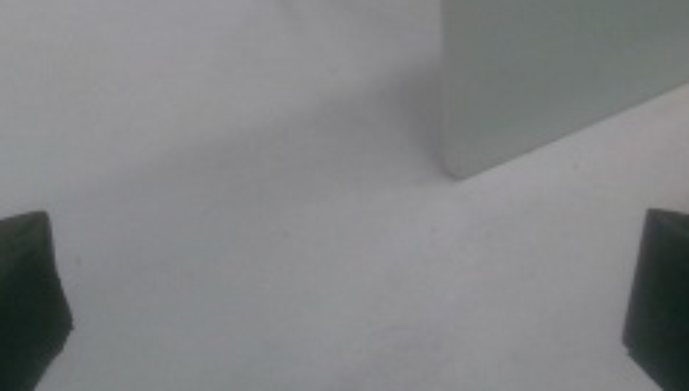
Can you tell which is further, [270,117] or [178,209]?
[270,117]

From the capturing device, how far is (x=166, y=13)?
260mm

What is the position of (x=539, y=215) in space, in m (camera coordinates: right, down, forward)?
(0.060, 0.006, 0.201)

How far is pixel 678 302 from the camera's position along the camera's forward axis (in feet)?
0.278

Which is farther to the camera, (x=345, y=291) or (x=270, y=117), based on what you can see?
(x=270, y=117)

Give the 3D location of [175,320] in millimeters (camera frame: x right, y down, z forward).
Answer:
(-44, 32, 158)

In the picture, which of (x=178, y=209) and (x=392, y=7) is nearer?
(x=178, y=209)

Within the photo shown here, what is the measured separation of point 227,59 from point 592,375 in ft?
0.541

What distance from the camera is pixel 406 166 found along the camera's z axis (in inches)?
8.26

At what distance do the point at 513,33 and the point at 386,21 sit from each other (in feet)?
0.286

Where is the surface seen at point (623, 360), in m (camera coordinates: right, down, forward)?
(0.071, 0.042, 0.169)

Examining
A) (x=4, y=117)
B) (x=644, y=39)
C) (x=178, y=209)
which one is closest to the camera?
(x=178, y=209)

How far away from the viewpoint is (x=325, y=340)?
0.161 meters

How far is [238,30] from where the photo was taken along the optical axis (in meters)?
0.256

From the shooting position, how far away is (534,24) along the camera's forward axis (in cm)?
20.0

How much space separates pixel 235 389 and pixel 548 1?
0.147 meters

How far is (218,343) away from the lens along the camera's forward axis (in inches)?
6.11

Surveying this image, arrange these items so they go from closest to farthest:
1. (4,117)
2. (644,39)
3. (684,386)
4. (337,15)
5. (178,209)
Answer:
(684,386) → (178,209) → (4,117) → (644,39) → (337,15)

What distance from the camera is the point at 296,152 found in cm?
20.8

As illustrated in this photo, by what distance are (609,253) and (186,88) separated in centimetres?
15.0

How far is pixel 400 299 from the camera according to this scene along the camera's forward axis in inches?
6.78

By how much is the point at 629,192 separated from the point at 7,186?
0.197 metres

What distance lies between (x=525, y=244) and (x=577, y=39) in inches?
2.88
